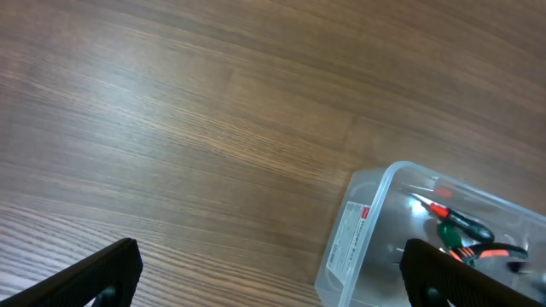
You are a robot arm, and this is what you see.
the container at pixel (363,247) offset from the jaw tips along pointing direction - 117 millimeters
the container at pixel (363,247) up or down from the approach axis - Down
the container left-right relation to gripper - Right
